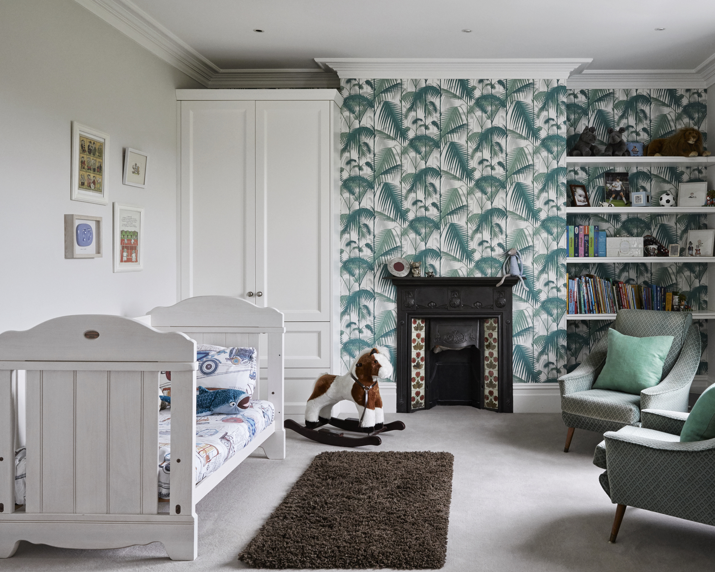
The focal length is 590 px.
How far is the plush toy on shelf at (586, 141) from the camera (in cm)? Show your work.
Endpoints: (568, 153), (601, 153)
True size ≈ 25.4 cm
Apparent size = 601 - 568 = 33 px
Distance from the camera = focal length · true size / apparent size = 590 · 25.4 / 33 = 454.1 cm
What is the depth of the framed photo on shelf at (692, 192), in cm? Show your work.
Endpoints: (678, 194), (706, 194)
True size ≈ 21.7 cm
Apparent size = 706 - 678 = 28 px
Distance from the camera = focal length · true size / apparent size = 590 · 21.7 / 28 = 457.2 cm
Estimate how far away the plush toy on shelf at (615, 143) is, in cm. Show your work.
Endpoints: (620, 127), (620, 156)
True size ≈ 22.2 cm
Apparent size = 156 - 127 = 29 px
Distance from the camera = focal length · true size / apparent size = 590 · 22.2 / 29 = 451.7 cm
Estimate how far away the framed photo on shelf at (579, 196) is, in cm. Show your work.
Endpoints: (568, 185), (590, 206)
True size ≈ 24.1 cm
Apparent size = √((590 - 568)² + (206 - 185)²) = 30 px
Distance from the camera = focal length · true size / apparent size = 590 · 24.1 / 30 = 474.0 cm
